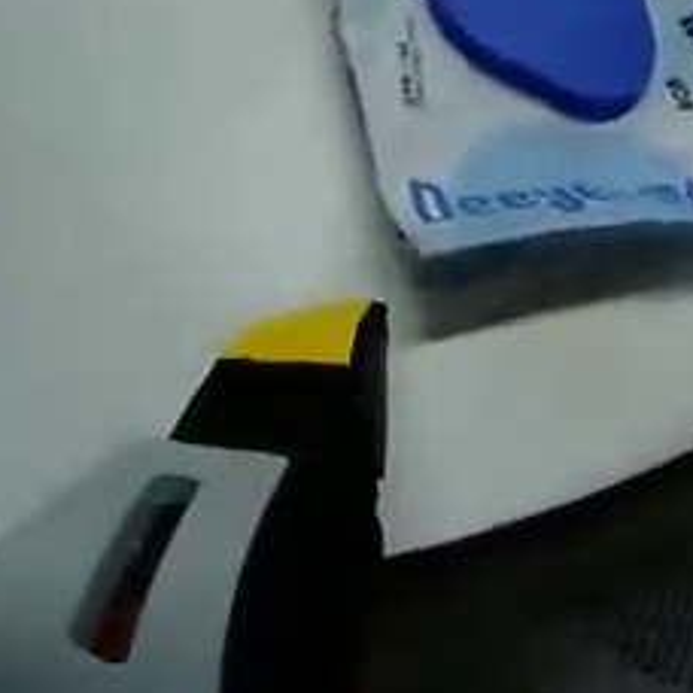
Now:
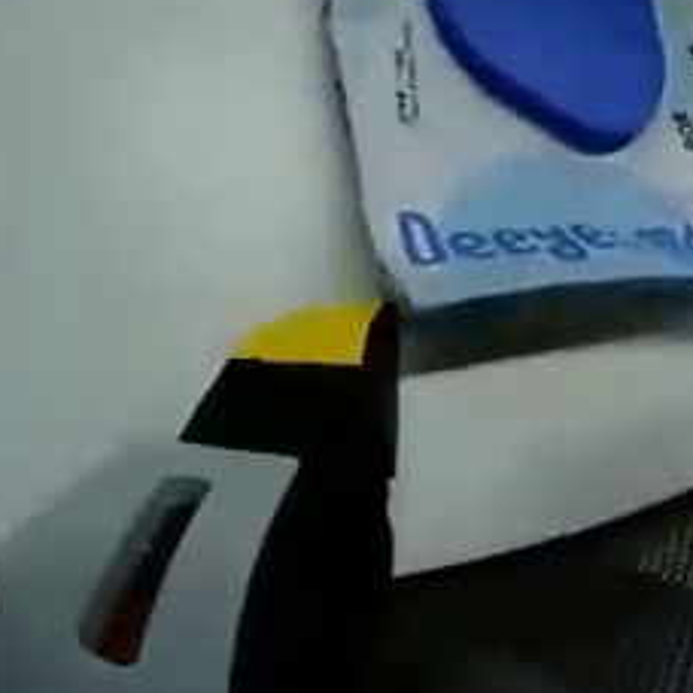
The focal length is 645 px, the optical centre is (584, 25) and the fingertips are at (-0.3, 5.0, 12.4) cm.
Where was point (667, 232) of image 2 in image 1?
[669, 188]
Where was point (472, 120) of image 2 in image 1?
[475, 98]
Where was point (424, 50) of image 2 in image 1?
[426, 41]
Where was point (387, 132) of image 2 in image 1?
[396, 113]
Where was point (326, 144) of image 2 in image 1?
[346, 135]
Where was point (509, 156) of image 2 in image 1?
[511, 128]
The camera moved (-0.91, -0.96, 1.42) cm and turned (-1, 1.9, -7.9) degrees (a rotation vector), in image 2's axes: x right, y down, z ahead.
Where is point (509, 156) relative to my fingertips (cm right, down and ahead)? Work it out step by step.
Same point in image 1: (511, 128)
Lens distortion: small
Corrected for the turn = (511, 128) rotated by (1, -1.9, 7.9) degrees = (477, 104)
Shift in y = 104 - 156 = -52 px
Pixels from centre = 104 - 25 = 79 px
Depth = (focal length · move down - pixels from centre · move ahead) / shift = (645 · (-0.96) - 79 · 1.42) / (-52) = (-619.2 - 112.18) / (-52) = -731.38 / (-52) = 14.1 cm
Right of the camera = (x - centre x) · depth / focal length = (509 - 584) · 14.1 / 645 = -1.6 cm
Down from the camera = (y - centre y) · depth / focal length = (156 - 25) · 14.1 / 645 = 2.9 cm
From the fingertips = (right, down, depth) - fingertips = (-1.6, 2.9, 14.1) - (-0.3, 5.0, 12.4) = (-1.3, -2.1, 1.7) cm
Between the fingers? no
